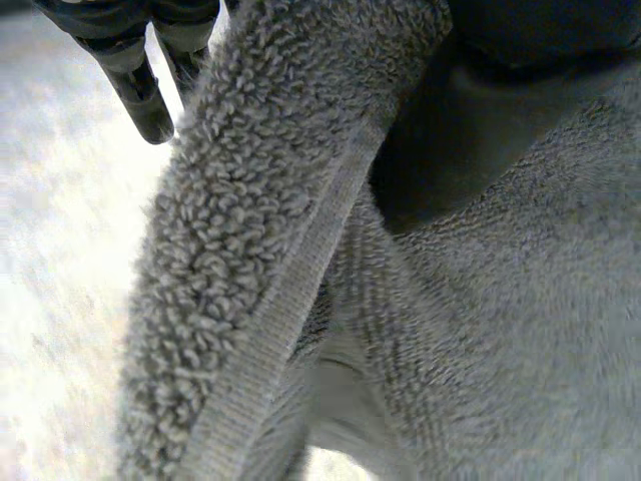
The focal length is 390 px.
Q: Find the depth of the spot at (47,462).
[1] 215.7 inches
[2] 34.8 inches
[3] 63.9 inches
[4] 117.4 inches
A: 2
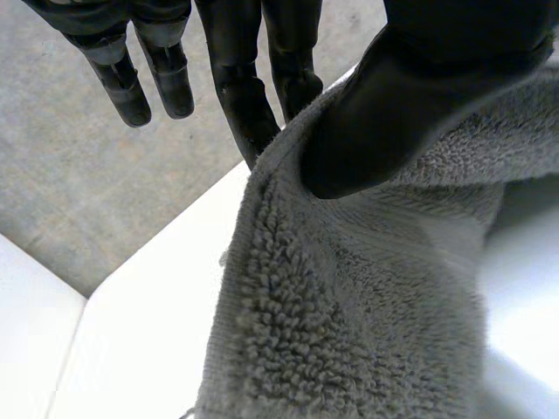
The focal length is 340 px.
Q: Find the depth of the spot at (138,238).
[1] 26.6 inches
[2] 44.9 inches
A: 1
